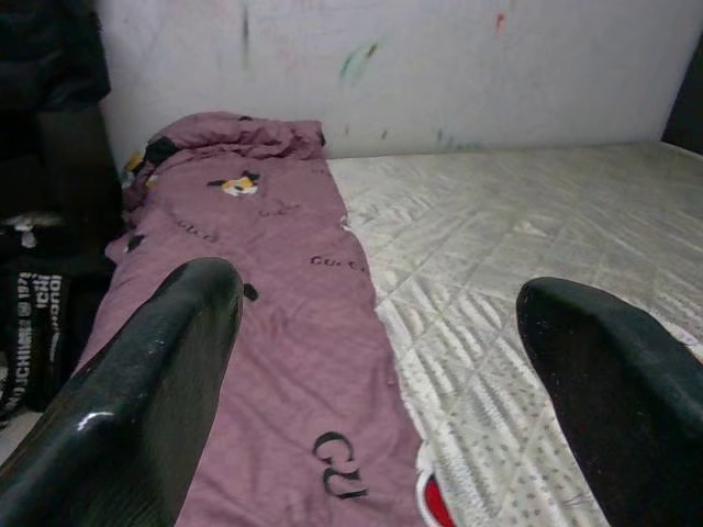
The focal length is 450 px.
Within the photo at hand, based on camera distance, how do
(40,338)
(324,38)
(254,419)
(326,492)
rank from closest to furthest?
(326,492)
(254,419)
(40,338)
(324,38)

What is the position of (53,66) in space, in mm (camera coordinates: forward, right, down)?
(823, -556, -365)

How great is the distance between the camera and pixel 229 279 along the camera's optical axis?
0.316 ft

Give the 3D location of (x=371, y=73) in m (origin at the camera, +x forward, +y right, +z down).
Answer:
(1.297, 0.054, -0.556)

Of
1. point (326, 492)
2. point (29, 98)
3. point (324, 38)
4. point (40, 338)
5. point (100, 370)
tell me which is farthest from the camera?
point (324, 38)

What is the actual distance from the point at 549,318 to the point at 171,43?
4.318ft

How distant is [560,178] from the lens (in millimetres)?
1273

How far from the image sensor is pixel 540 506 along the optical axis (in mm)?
459

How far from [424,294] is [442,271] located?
0.289ft

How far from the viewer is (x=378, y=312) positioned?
28.61 inches

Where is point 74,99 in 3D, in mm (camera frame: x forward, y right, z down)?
(868, -546, -321)

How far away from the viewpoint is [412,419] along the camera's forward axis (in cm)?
52.5

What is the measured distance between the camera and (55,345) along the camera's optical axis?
962mm

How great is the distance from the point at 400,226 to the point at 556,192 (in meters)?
0.49

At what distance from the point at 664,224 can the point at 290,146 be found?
0.95 meters

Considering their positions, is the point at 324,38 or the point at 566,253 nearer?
the point at 566,253

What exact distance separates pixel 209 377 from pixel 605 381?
69 millimetres

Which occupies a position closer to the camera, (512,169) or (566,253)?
(566,253)

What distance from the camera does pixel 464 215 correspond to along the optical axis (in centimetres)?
104.3

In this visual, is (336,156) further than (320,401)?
Yes

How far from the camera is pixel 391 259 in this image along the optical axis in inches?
34.21

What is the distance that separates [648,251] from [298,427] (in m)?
0.82

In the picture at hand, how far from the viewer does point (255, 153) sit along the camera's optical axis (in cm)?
122.6
